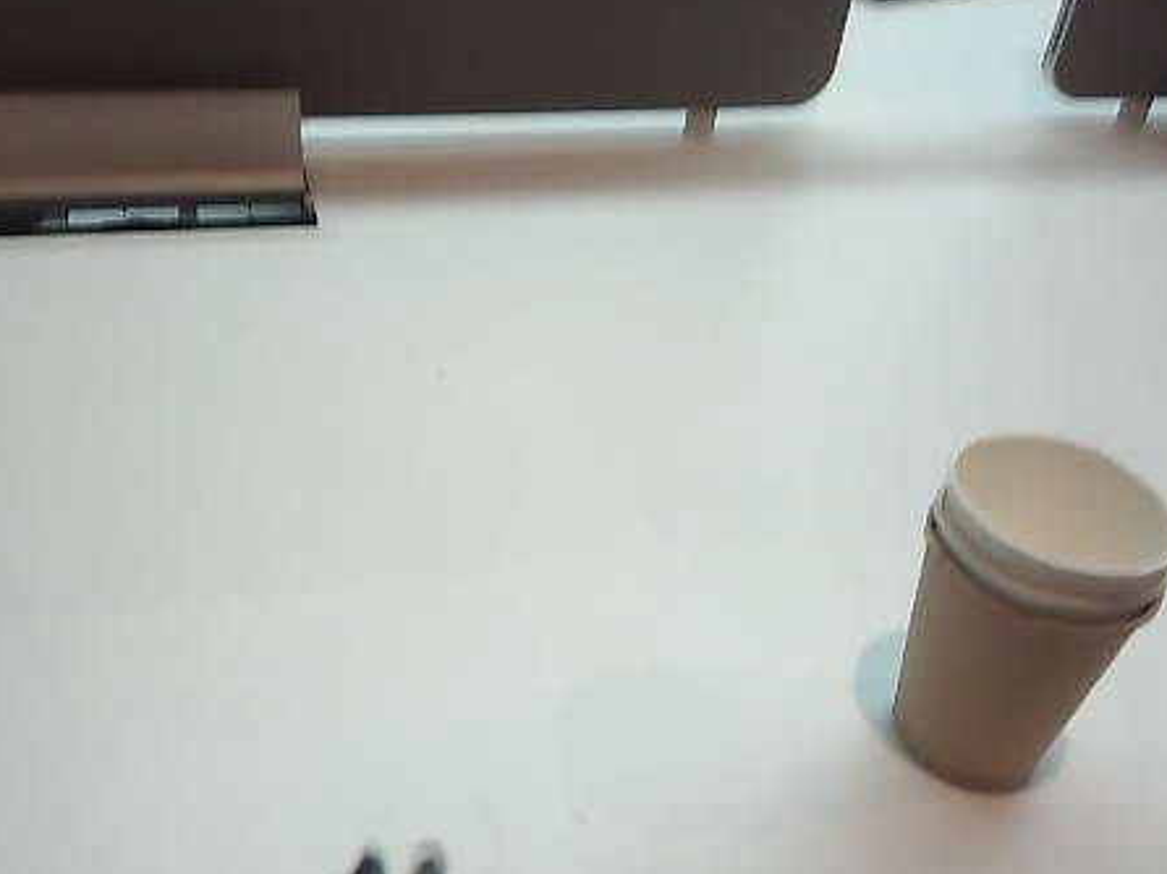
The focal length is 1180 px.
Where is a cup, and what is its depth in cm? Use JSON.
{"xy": [1021, 597], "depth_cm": 37.4}
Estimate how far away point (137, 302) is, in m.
0.676
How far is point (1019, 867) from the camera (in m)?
0.407
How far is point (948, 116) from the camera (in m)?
1.020
